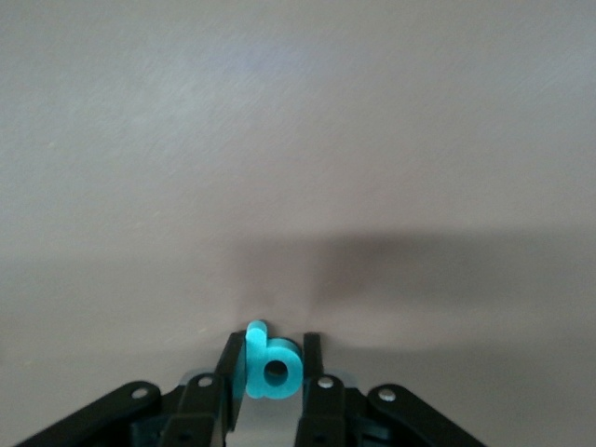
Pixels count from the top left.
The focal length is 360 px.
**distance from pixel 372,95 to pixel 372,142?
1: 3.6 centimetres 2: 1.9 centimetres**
2

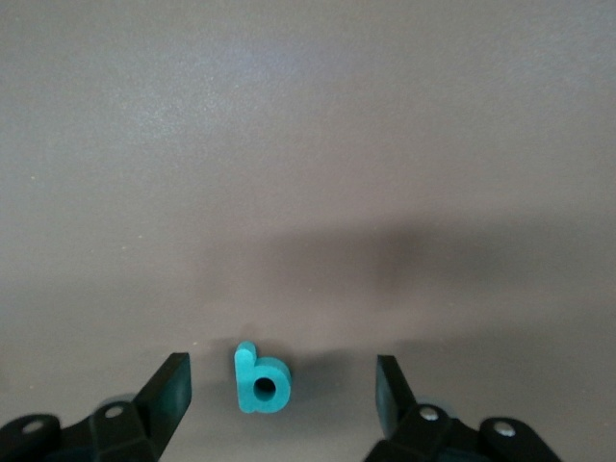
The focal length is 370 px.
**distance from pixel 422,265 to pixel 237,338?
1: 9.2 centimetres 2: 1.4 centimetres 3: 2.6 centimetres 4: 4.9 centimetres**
1

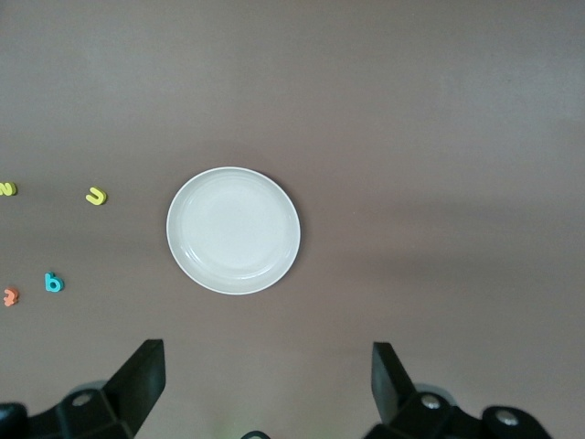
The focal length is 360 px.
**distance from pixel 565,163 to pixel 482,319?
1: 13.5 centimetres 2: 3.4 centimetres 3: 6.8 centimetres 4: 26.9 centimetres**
4

